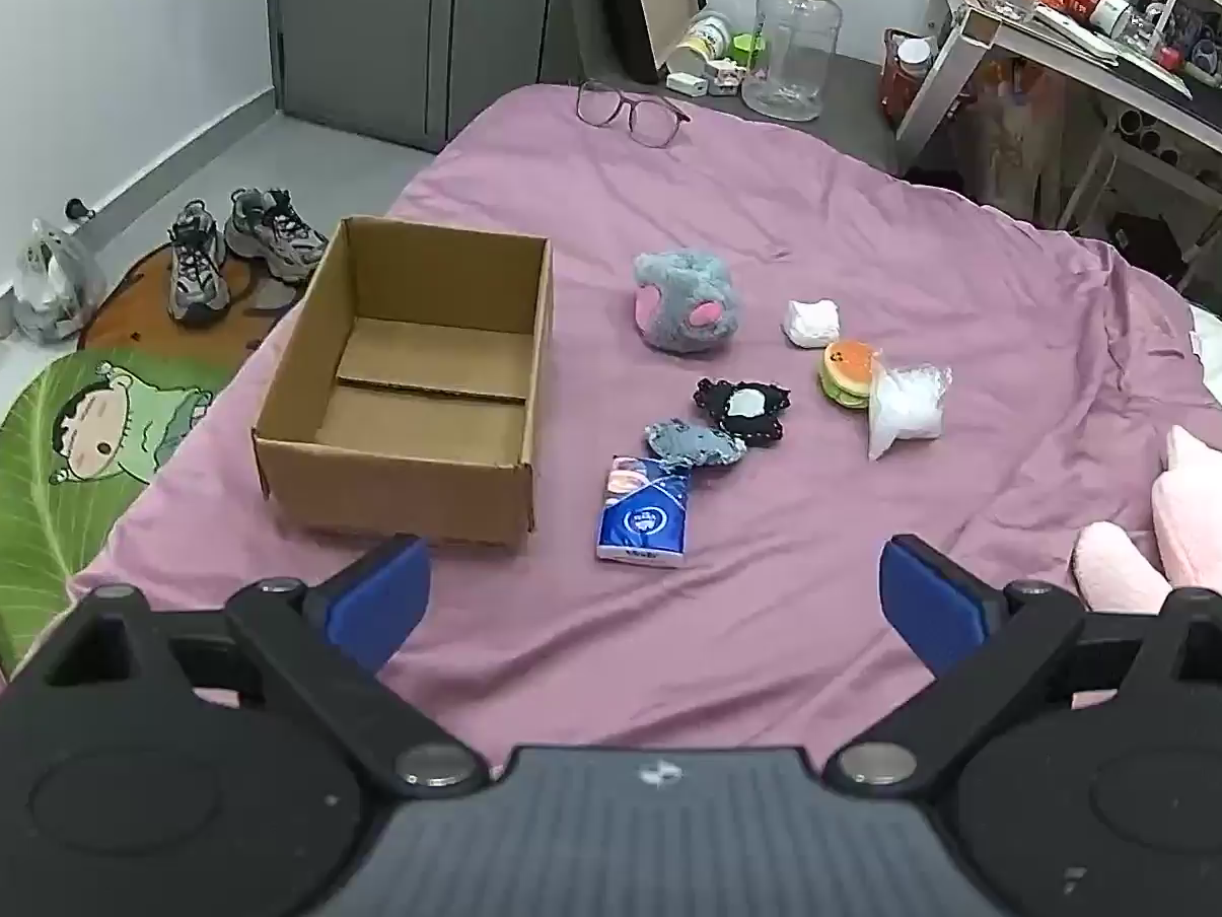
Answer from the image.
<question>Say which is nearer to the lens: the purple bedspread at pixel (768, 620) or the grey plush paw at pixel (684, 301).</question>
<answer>purple bedspread</answer>
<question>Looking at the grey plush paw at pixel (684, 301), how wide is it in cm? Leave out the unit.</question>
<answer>8.4</answer>
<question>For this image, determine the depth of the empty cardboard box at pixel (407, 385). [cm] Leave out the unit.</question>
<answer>51.4</answer>
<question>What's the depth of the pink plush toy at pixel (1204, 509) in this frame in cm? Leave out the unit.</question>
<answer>47.1</answer>
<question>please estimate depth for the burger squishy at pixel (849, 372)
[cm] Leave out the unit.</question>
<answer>55.3</answer>
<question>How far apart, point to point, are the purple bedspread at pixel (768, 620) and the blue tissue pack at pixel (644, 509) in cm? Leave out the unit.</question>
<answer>10.2</answer>
